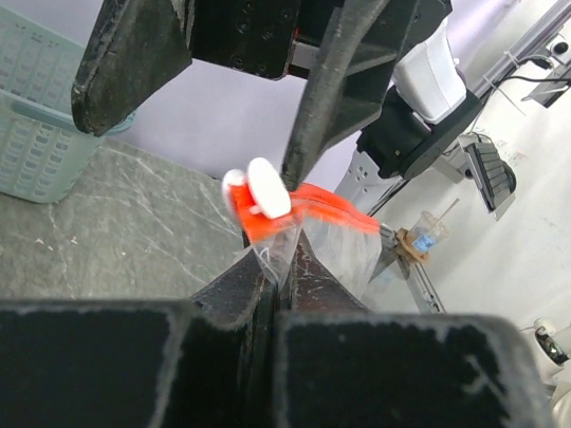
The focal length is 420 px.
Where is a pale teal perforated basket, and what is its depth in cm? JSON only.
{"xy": [19, 123], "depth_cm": 46.4}
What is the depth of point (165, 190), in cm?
74.7
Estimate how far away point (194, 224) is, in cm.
73.0
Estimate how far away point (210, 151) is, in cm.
88.3
